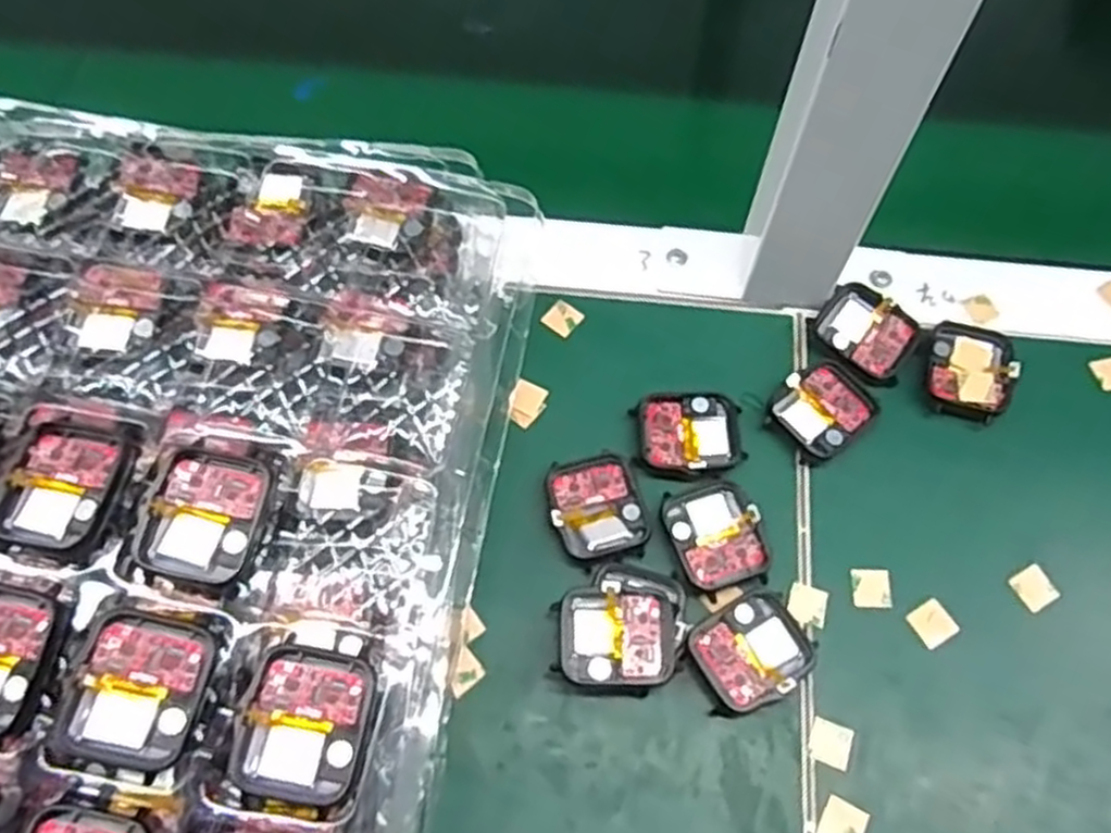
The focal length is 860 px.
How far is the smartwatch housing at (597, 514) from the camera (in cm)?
35.8
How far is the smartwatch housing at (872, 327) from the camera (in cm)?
39.5
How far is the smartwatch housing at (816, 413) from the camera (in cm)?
37.8
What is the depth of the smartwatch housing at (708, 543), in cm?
35.4
